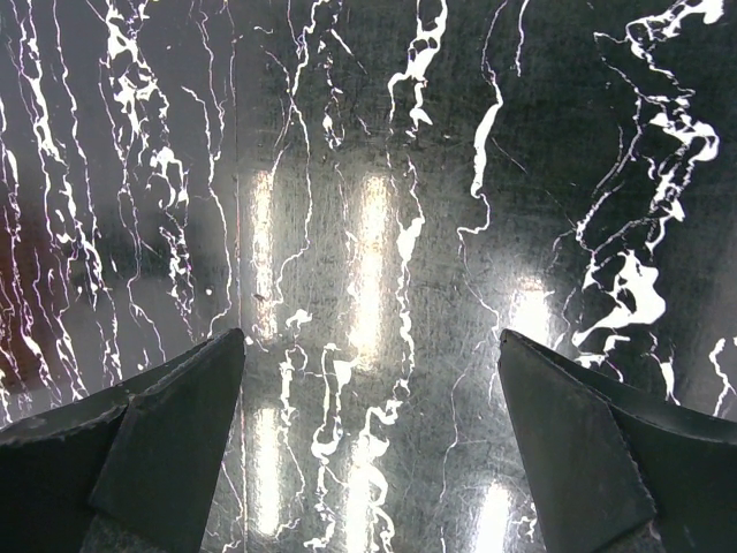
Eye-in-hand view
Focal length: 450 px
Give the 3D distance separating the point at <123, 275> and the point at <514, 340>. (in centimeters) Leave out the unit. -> 35.3
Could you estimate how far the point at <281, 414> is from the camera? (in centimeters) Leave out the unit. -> 35.4
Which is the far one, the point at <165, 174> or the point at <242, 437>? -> point at <242, 437>
